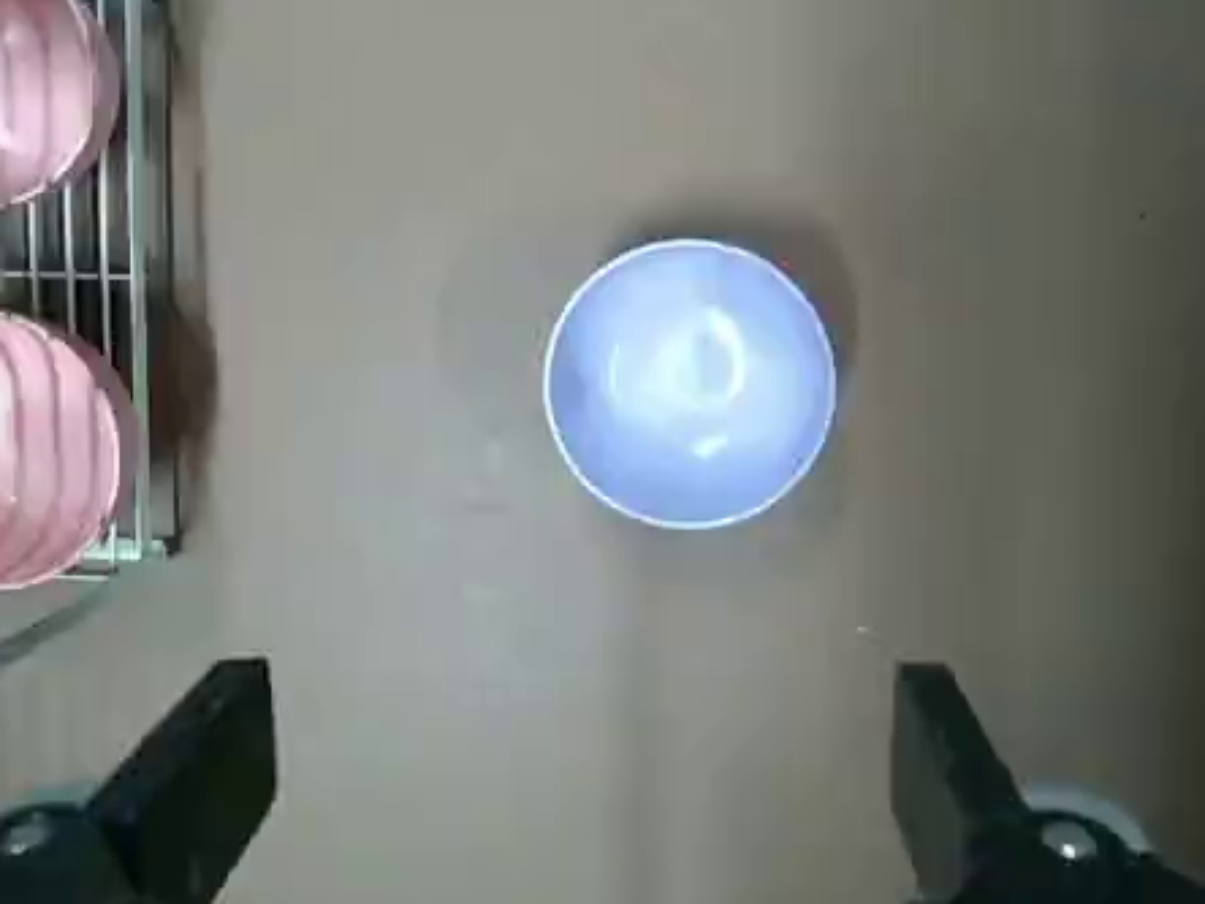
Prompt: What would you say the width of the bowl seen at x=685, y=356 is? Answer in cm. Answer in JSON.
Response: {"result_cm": 13.8}

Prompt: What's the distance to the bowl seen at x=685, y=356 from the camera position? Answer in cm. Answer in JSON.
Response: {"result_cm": 52.9}

